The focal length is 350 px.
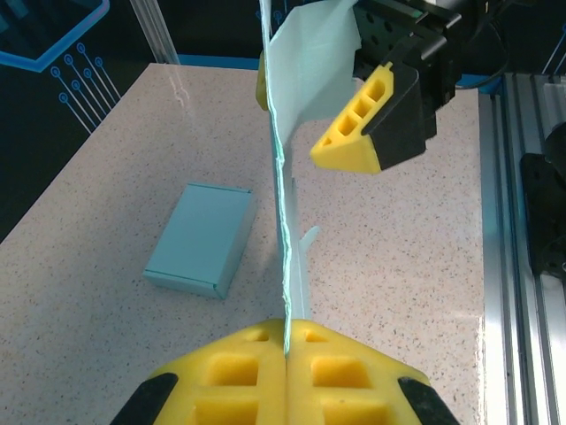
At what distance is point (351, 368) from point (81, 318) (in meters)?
0.489

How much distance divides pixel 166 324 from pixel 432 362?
0.319m

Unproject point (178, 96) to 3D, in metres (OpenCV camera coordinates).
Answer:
(-0.217, -0.238, 0.710)

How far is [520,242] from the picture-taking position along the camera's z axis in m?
0.446

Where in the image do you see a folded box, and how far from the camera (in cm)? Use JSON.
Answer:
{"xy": [199, 238], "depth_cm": 45.7}

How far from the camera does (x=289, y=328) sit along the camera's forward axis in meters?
0.076

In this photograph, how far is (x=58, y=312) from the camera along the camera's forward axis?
0.462 m

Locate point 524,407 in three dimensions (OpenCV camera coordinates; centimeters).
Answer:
(24.5, 19.8, 34.5)

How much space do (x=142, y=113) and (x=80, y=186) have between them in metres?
0.194

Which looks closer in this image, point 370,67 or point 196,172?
point 370,67

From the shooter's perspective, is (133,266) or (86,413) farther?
(133,266)

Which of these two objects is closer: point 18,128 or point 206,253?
point 206,253

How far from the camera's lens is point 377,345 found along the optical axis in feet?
1.293

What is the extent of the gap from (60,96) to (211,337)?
50.2 centimetres

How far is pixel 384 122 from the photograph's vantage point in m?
0.175

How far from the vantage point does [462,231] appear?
0.463 meters

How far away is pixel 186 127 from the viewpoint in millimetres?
654

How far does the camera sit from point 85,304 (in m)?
0.465
